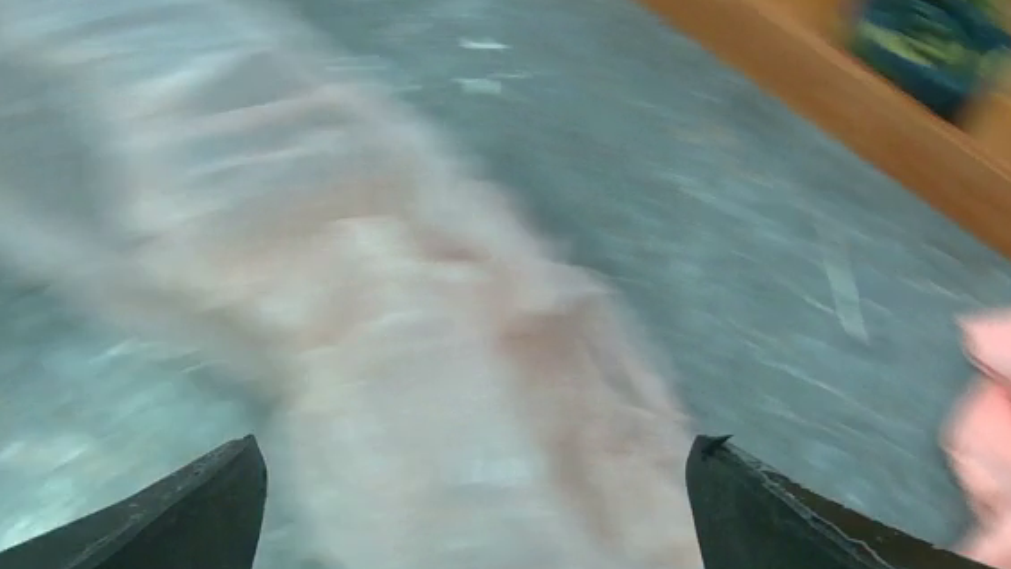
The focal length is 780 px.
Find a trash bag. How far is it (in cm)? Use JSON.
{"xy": [278, 229], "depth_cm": 37.5}
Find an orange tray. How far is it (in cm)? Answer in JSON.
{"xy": [995, 181], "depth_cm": 39.1}
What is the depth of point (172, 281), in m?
0.36
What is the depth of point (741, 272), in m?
0.41
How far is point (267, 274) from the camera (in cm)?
37.1
